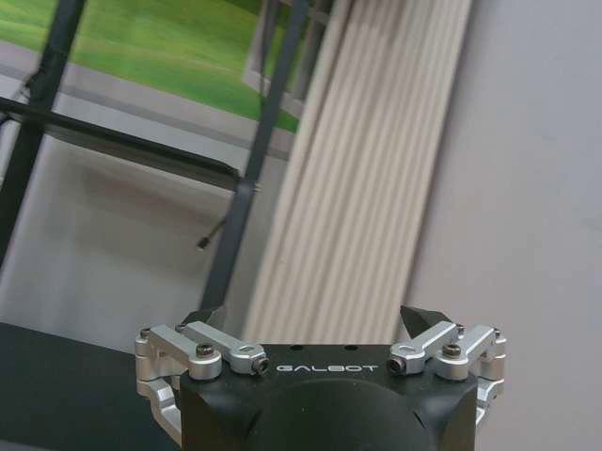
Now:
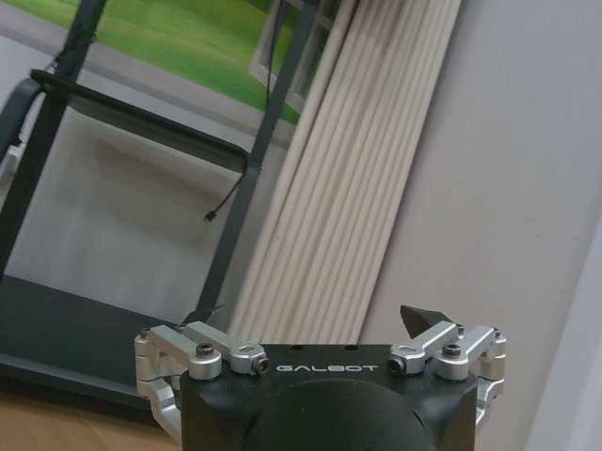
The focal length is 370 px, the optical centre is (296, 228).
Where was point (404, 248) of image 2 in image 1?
[433, 264]
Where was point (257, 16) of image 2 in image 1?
[247, 19]
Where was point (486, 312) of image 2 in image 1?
[545, 348]
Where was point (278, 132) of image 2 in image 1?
[276, 141]
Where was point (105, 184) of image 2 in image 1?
[94, 216]
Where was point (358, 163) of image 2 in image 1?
[371, 170]
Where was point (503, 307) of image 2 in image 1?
[569, 342]
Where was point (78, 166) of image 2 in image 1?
[64, 199]
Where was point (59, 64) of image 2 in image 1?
[31, 90]
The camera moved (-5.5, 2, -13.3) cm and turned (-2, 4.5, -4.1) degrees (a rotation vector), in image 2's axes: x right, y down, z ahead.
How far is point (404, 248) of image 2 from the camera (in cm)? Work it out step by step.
Match in image 1: (433, 264)
Lens distortion: small
Without the rotation = (433, 264) rotated by (2, -4.5, 4.1) degrees = (398, 259)
Parallax in y = 259 - 248 = 11 px
Pixels from centre = 259 - 228 = 31 px
Depth = (focal length * move down - pixels from centre * move ahead) / parallax = (370 * 2 - 31 * (-13.3)) / 11 = (740 - (-412.3)) / 11 = 1152.3 / 11 = 104.8 cm
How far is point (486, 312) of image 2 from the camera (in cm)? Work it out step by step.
Match in image 1: (545, 348)
Lens distortion: small
Without the rotation = (545, 348) rotated by (2, -4.5, 4.1) degrees = (494, 344)
Parallax in y = 344 - 312 = 32 px
Pixels from centre = 344 - 228 = 116 px
Depth = (focal length * move down - pixels from centre * move ahead) / parallax = (370 * 2 - 116 * (-13.3)) / 32 = (740 - (-1542.8)) / 32 = 2282.8 / 32 = 71.3 cm
